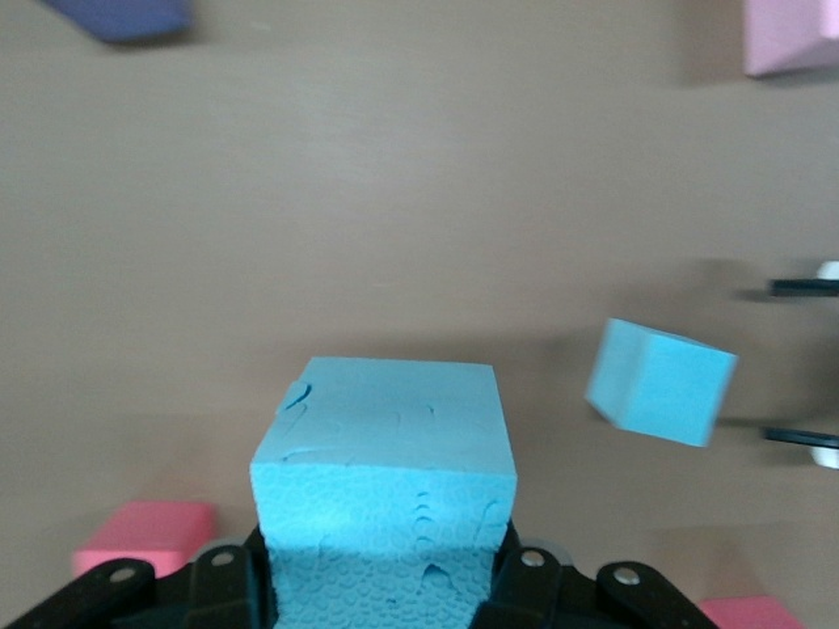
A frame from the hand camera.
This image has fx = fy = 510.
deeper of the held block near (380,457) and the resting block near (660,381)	The resting block.
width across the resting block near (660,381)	8.4 cm.
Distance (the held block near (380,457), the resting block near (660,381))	24.0 cm.
